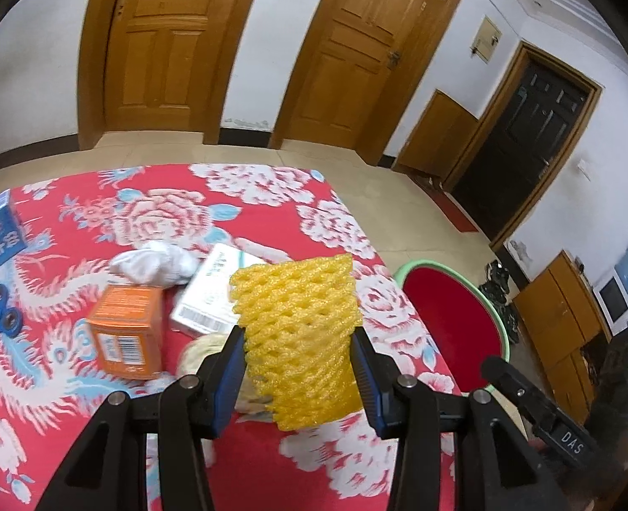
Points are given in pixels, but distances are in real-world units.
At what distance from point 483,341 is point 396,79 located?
6.757ft

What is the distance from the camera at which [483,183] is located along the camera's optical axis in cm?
215.1

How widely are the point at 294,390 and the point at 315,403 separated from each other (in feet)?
0.038

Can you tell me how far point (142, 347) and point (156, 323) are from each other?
0.061 feet

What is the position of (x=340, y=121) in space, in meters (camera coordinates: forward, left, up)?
(1.940, -0.226, 1.114)

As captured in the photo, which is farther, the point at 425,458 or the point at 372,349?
the point at 372,349

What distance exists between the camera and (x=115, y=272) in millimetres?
144

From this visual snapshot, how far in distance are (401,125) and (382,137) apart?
0.207 m

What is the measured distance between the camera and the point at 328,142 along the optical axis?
6.790 feet

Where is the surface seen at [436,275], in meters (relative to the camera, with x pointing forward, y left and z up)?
(0.427, -0.220, -0.034)

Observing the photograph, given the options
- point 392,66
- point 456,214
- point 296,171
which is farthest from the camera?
point 456,214

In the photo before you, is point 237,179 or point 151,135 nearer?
point 237,179

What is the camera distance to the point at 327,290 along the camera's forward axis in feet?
0.379

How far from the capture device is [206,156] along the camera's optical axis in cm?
137.9

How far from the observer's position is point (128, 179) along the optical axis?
0.893 feet

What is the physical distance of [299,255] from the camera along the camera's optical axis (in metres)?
0.281

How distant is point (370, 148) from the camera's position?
2070 mm

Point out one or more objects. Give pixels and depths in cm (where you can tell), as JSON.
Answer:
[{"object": "white barcode packet", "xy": [208, 290], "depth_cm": 19.2}, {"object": "orange box", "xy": [126, 333], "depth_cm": 11.2}, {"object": "yellow foam net sleeve", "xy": [296, 299]}, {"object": "white tissue", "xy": [153, 265], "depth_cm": 15.3}, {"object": "red floral tablecloth", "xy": [91, 405]}]
